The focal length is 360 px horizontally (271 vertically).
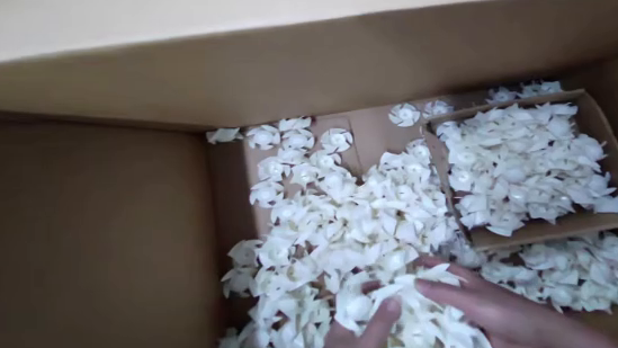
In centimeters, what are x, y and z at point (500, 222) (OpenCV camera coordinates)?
(22.7, 8.0, 43.1)

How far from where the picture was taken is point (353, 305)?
1.304 ft

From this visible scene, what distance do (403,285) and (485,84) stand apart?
340 mm

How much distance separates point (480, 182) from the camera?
43.9 cm

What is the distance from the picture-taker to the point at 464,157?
1.372 ft

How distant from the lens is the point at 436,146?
428 mm

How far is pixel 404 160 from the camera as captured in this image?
48.4 cm

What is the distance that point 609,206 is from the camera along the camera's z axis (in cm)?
40.1

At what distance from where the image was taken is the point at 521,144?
0.399 meters

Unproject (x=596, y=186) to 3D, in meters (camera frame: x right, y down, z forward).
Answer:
(0.348, 0.031, 0.402)

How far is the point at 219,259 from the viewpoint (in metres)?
0.569

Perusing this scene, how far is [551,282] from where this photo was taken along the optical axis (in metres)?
0.495

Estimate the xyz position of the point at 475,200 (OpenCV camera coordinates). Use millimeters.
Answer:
(205, 48, 446)
